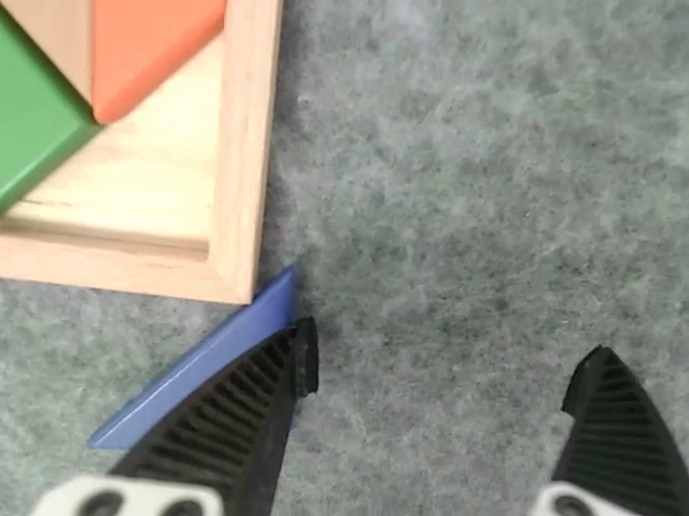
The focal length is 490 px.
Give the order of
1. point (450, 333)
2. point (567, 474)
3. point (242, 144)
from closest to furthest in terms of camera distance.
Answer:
point (567, 474), point (242, 144), point (450, 333)

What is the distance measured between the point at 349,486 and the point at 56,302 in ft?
0.31

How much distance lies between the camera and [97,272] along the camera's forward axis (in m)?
0.12

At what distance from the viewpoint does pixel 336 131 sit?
11.5 centimetres

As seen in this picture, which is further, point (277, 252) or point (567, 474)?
point (277, 252)

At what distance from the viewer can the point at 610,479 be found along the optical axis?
3.19 inches

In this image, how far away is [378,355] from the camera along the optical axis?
130 millimetres

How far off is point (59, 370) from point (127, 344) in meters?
0.02

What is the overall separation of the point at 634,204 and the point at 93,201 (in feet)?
0.43

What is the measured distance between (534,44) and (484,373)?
3.25 inches

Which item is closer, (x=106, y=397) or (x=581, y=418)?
(x=581, y=418)

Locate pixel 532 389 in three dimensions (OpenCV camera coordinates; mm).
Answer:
(52, 37, 134)

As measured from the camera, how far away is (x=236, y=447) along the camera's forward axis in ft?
0.29

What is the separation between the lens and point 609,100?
11.4cm

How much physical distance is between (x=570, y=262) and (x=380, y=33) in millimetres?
73

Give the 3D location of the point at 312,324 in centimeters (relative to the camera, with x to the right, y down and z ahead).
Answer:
(-0.7, 1.8, 12.3)

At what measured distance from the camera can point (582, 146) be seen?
0.12 metres

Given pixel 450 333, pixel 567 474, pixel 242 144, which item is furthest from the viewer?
pixel 450 333

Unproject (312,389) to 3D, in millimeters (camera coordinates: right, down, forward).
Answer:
(-6, 33, 117)

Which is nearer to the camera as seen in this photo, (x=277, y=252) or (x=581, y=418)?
(x=581, y=418)

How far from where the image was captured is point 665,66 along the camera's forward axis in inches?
4.42

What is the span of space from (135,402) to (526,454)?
0.11m

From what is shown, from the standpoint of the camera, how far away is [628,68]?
11.2cm
